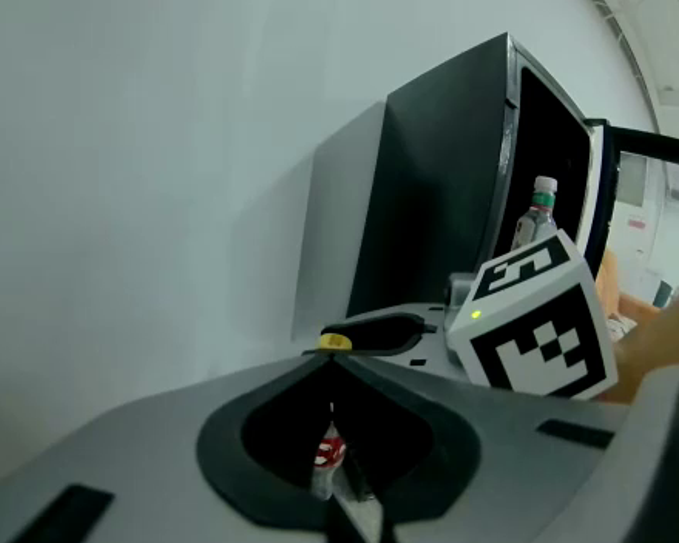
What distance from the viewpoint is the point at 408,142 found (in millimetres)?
423

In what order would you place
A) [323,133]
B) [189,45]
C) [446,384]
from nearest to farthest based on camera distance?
[446,384], [189,45], [323,133]

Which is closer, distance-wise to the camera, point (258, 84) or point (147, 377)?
point (258, 84)

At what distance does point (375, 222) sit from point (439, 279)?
23.8 cm

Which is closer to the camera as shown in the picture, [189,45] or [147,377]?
[189,45]

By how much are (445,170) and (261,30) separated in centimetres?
44.7

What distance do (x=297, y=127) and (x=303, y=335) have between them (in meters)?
0.524

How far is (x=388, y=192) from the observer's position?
49.8 cm

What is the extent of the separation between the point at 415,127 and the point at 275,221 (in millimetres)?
342

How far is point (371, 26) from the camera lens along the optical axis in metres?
0.396

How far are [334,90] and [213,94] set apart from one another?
0.902 feet

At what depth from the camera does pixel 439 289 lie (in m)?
0.359

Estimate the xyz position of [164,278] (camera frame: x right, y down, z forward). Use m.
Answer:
(-0.365, 0.024, 0.416)

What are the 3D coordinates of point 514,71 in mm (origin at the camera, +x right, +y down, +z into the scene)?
(242, -256, 203)

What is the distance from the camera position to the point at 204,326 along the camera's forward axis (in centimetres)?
48.1

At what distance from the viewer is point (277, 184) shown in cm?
42.9

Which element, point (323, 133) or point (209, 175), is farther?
point (323, 133)

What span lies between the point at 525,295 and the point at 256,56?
535mm

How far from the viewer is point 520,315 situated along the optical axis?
3.35 inches

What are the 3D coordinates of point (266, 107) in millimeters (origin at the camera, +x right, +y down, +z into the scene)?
(-138, -312, 364)

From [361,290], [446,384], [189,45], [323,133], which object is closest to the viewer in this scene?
[446,384]

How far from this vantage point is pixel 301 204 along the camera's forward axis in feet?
1.515

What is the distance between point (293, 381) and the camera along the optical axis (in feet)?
0.277
